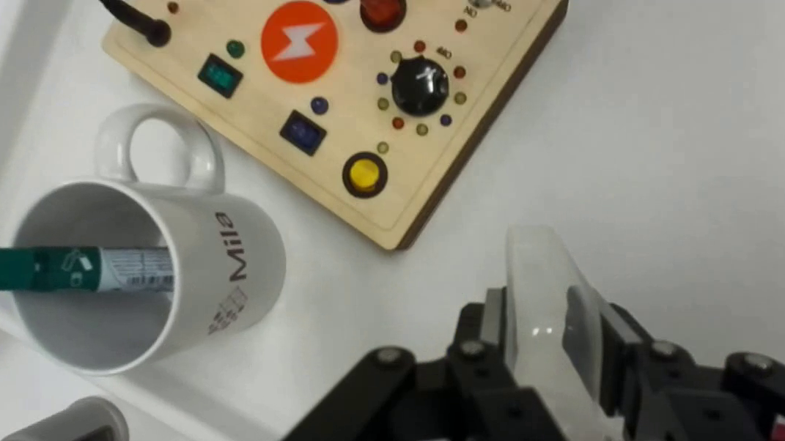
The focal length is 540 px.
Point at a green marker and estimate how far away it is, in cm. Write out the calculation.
Pixel: (72, 269)
Edge pixels: (71, 247), (71, 291)
Apparent span = 291 − 247 = 44 px
True span ≈ 2.0 cm
Depth = focal length × true span / apparent span = 540 × 2.0 / 44 = 24.5 cm
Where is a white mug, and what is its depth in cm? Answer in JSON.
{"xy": [204, 242], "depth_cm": 24.8}
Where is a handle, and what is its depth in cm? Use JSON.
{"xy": [537, 293], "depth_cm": 17.3}
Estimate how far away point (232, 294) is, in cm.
26.9
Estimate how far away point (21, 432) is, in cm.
31.0
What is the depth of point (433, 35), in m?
0.268
